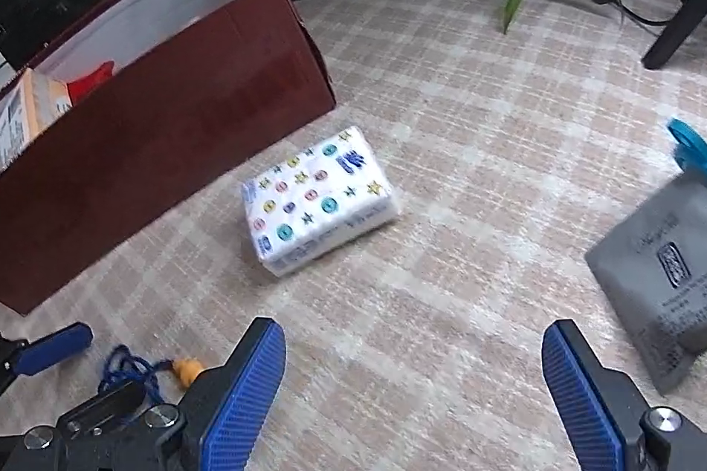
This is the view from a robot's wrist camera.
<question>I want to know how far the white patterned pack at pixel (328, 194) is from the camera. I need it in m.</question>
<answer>0.218 m</answer>
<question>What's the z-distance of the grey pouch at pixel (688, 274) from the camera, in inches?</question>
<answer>6.1 in</answer>
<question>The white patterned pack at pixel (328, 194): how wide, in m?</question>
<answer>0.071 m</answer>
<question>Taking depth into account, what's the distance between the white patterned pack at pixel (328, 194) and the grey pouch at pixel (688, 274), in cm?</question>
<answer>16.3 cm</answer>
